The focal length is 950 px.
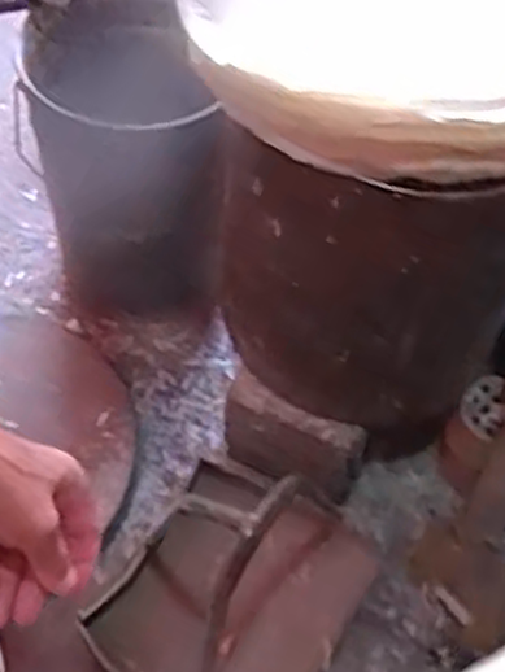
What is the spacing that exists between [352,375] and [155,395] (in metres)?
0.40

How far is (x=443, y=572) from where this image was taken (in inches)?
49.61

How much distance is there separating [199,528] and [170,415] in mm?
184

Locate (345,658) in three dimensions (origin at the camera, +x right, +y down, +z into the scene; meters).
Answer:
(0.119, 0.406, 1.247)

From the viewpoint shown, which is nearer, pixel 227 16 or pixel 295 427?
pixel 227 16

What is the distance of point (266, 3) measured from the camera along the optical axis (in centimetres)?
79.6

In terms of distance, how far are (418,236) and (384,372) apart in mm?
255

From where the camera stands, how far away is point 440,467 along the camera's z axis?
135.9 centimetres

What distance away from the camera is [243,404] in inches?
48.62

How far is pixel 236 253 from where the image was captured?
3.548 feet

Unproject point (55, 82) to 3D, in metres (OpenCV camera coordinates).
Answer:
(-0.267, -0.343, 1.269)

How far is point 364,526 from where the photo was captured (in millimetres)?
1316

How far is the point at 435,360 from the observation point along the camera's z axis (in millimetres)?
1004

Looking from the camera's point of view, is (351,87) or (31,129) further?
(31,129)

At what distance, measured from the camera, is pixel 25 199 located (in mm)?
1568

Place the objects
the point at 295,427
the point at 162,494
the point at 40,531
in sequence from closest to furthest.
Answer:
the point at 40,531, the point at 295,427, the point at 162,494

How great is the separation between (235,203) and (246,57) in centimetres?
23.3

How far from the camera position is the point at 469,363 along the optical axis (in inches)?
39.36

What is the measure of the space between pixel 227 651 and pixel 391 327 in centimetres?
50.2

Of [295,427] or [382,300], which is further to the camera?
[295,427]

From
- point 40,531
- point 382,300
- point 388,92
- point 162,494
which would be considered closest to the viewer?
point 40,531

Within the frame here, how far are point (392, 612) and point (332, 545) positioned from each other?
0.382ft

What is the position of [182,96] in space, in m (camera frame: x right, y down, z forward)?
(-0.094, -0.322, 1.260)
